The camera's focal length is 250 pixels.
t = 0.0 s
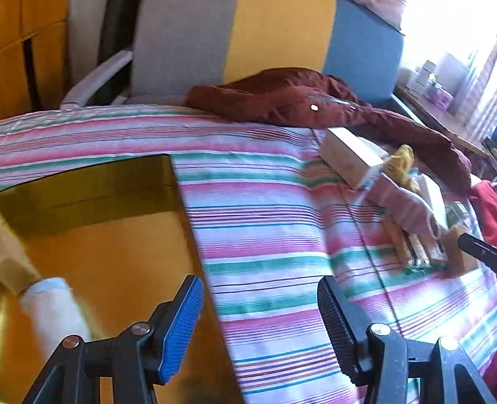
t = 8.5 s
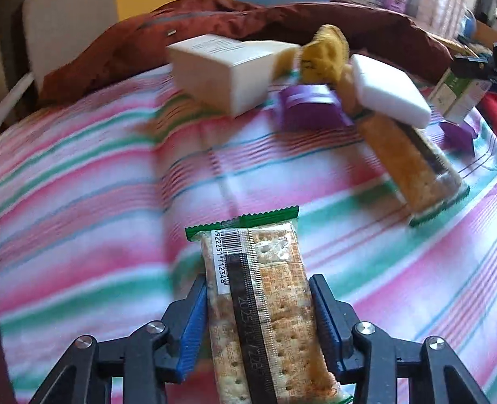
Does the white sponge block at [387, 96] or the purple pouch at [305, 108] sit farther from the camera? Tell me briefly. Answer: My answer is the purple pouch.
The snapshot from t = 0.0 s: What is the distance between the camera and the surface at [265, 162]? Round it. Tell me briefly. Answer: Roughly 15 in from the viewpoint.
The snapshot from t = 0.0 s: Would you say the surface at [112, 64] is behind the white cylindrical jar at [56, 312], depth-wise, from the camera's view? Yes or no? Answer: Yes
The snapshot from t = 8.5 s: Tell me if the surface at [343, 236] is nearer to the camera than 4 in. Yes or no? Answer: No
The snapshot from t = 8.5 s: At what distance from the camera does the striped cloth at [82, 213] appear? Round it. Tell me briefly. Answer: I'd estimate 6 in.
